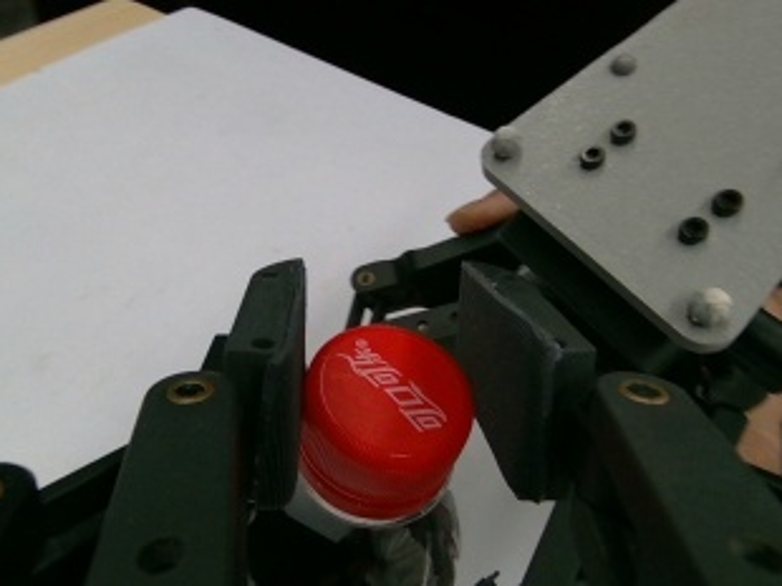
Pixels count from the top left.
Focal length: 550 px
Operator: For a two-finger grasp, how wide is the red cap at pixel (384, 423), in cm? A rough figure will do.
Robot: 3 centimeters or so.
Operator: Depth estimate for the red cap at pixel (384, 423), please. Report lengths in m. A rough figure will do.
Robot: It's roughly 0.09 meters from the lens.
